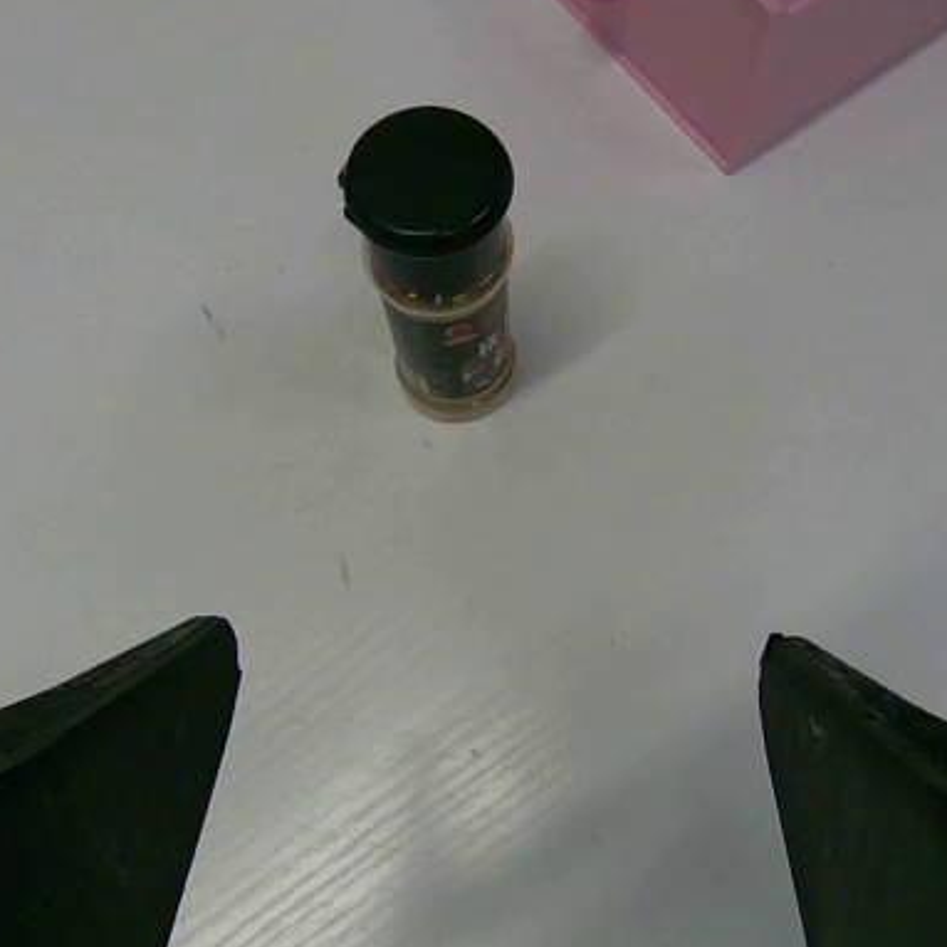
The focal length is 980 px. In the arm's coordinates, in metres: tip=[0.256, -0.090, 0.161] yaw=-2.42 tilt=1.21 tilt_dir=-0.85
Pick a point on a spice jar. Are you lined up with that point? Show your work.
Spice jar: at (436, 285)
Where the gripper would land, going straight down: (518, 756)
Error right in the picture ~ -0.019 m
Error up in the picture ~ 0.106 m
Picture right, in the arm's axes = (cos(yaw), sin(yaw)) = (cos(-2.42), sin(-2.42)) = (-0.751, -0.661)
Picture up, in the arm's axes = (-sin(yaw), cos(yaw)) = (0.661, -0.751)
Move = error right * picture right + error up * picture up = -0.019 * (-0.751, -0.661) + 0.106 * (0.661, -0.751) = (0.084, -0.067) m
Goal = tip + move = (0.256, -0.090) + (0.084, -0.067) = (0.340, -0.157) m
Distance to move = sqrt(0.084**2 + (-0.067)**2) = 0.107 m
Lined up (within 0.02 m)? 0.107 >= 0.02, so no
